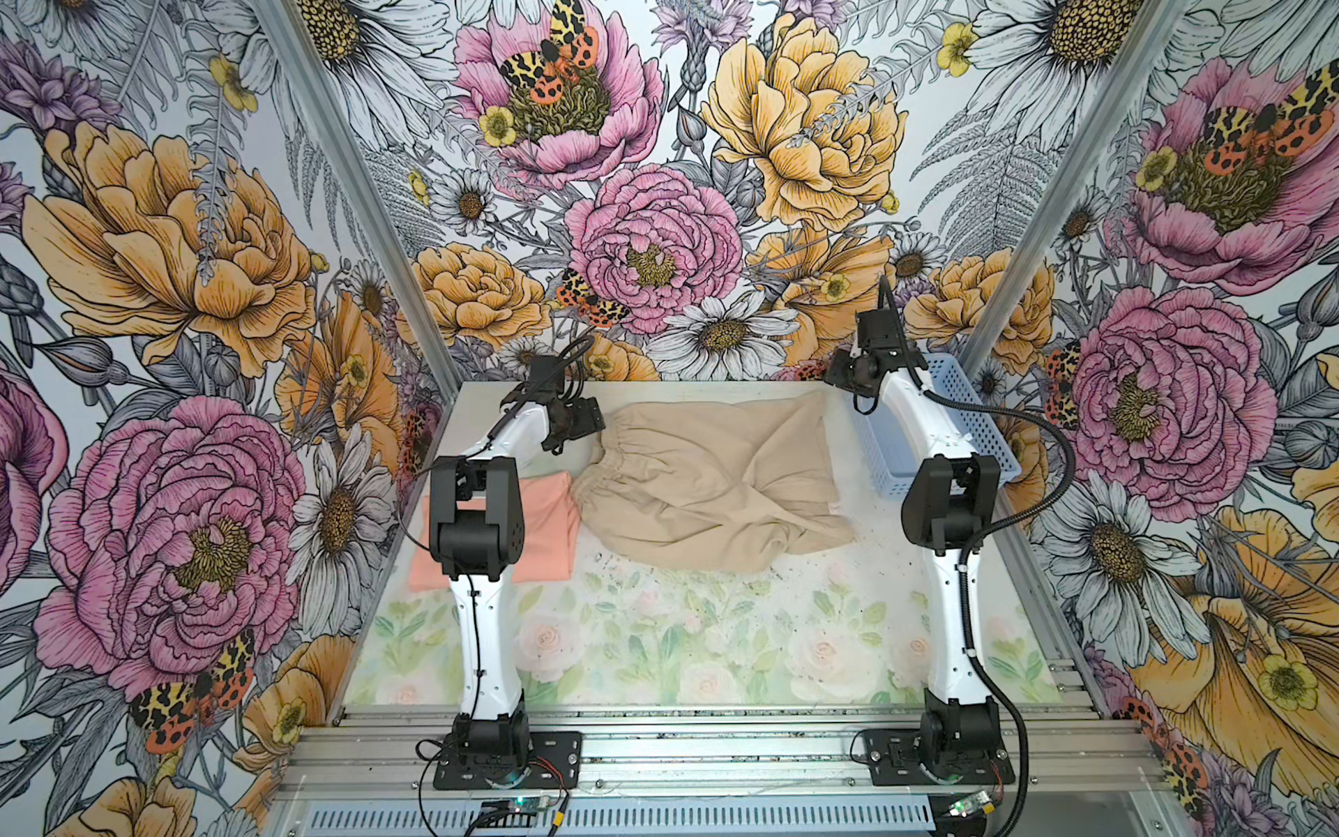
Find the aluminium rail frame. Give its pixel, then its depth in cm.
(343, 751), 81.1 cm
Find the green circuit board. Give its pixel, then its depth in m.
(516, 812), 0.729 m
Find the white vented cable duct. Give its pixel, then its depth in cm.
(623, 818), 71.8 cm
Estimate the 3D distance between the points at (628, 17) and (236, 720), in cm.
107.2
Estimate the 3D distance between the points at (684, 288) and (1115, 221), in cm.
72.1
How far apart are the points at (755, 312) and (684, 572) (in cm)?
56.1
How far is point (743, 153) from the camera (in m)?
0.89
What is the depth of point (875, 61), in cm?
79.0
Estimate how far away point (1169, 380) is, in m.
0.74
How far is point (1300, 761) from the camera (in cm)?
58.3
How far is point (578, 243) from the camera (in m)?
1.00
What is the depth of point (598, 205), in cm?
95.1
